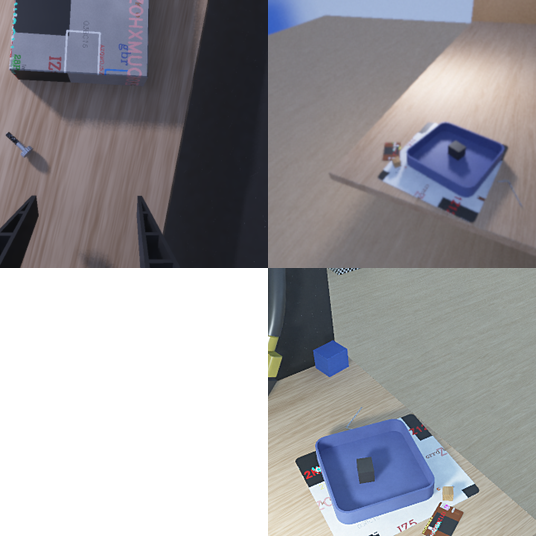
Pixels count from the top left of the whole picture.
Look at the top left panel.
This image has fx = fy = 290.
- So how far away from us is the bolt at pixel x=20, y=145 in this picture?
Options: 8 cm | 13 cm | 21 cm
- 21 cm
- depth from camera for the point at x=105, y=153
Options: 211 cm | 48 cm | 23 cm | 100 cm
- 23 cm
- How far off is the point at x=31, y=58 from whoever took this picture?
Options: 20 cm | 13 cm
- 20 cm
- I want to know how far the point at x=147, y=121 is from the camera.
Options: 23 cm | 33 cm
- 23 cm
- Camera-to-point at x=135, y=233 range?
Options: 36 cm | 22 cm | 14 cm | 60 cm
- 22 cm
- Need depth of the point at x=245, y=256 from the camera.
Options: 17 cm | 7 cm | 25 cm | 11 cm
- 25 cm
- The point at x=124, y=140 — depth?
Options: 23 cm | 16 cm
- 23 cm
